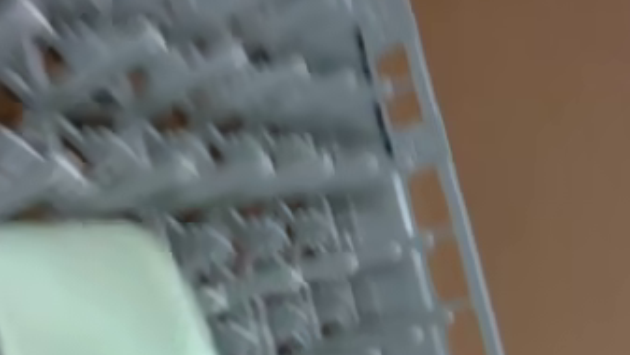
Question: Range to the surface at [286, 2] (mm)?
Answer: 403 mm

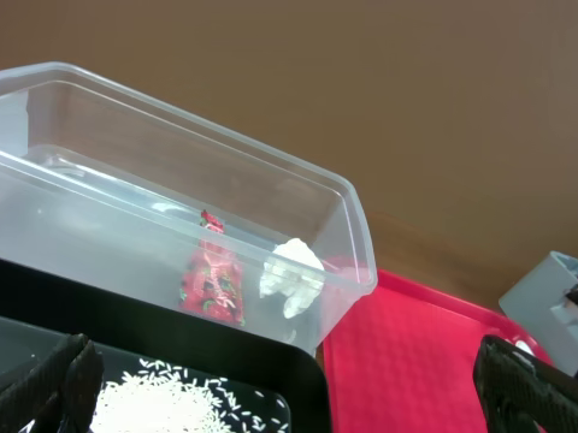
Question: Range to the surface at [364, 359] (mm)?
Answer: 352 mm

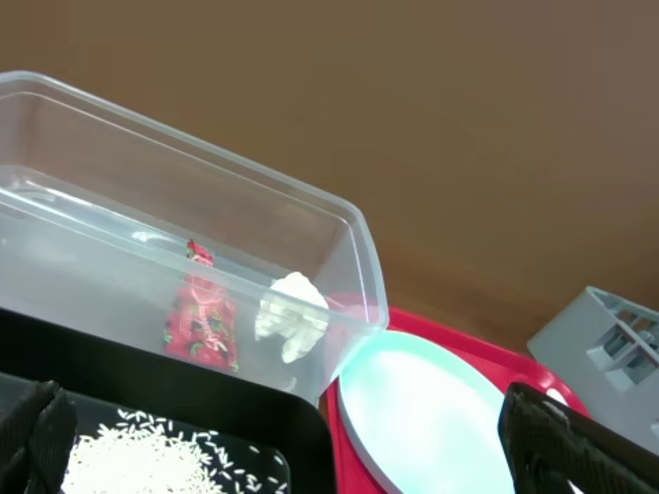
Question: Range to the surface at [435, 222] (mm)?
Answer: 657 mm

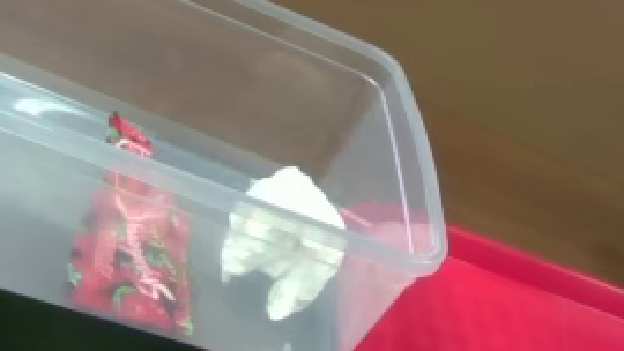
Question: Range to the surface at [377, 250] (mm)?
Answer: 262 mm

